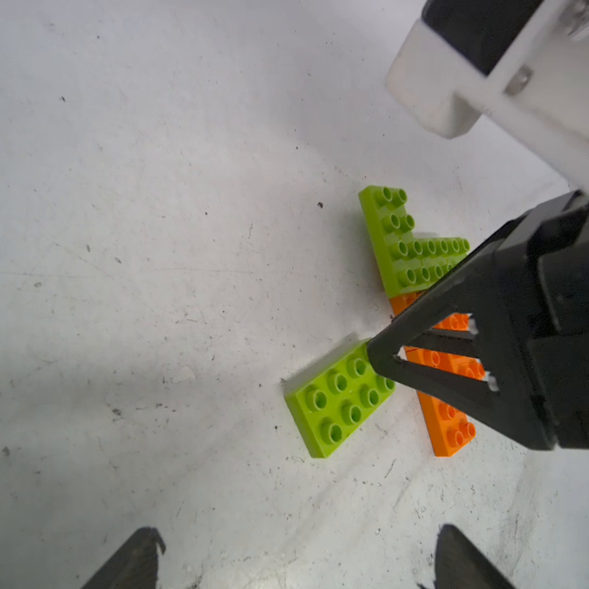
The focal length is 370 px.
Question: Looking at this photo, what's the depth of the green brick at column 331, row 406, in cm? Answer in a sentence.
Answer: Its depth is about 17.3 cm.

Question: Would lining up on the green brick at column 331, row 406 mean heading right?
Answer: yes

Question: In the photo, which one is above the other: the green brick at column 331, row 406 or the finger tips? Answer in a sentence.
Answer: The green brick at column 331, row 406 appears above the finger tips in the photo.

